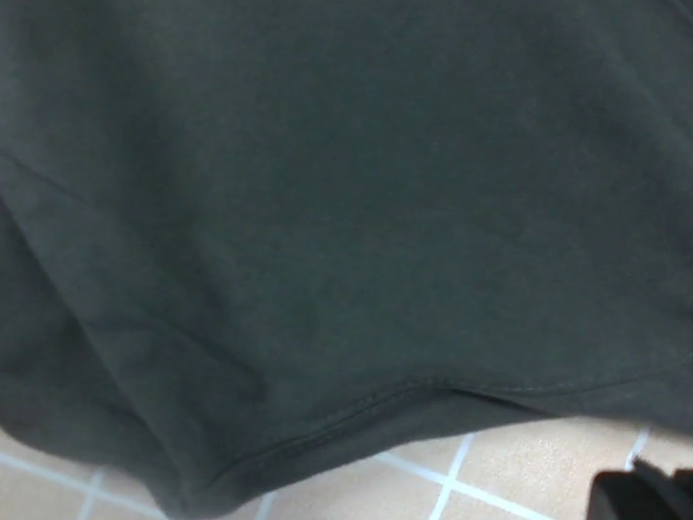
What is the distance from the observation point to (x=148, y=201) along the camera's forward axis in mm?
250

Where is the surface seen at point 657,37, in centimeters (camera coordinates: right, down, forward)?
(9.1, -6.5, 26.1)

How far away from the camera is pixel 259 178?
9.97 inches

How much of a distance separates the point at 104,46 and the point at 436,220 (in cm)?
10.7

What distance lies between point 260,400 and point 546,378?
0.276ft

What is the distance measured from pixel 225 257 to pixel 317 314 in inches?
1.24

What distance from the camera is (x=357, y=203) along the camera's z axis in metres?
0.26

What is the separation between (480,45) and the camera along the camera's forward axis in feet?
0.85

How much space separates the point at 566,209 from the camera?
25.9cm

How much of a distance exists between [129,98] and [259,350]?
0.08 metres

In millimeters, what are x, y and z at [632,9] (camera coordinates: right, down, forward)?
(83, -73, 261)

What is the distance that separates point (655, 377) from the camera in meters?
0.26

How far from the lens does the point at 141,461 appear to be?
245 millimetres

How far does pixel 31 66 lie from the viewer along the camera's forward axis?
0.818 feet

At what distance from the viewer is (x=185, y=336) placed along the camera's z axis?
0.25 meters

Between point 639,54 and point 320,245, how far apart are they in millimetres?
109

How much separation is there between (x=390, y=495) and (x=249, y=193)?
0.324 ft

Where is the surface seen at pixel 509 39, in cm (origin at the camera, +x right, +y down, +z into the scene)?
(4.7, -6.4, 25.9)
